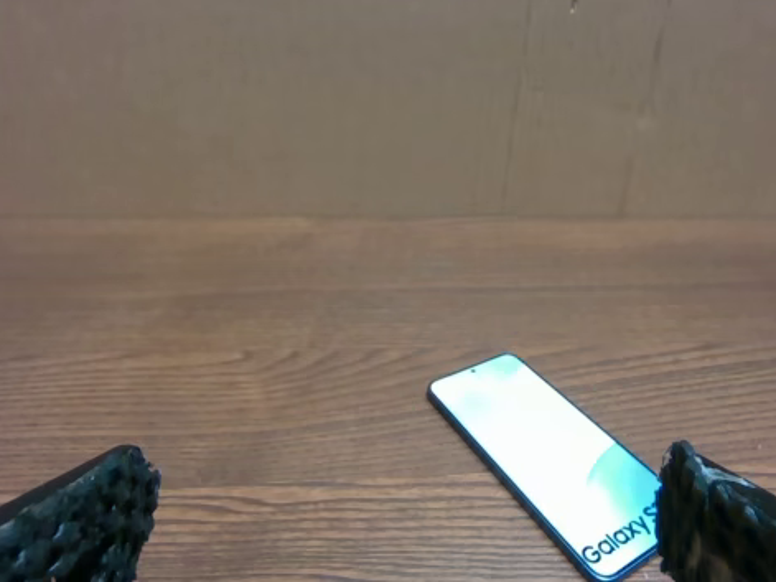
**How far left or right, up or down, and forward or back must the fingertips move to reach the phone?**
right: 9.4 centimeters, down: 15.5 centimeters and forward: 14.5 centimeters

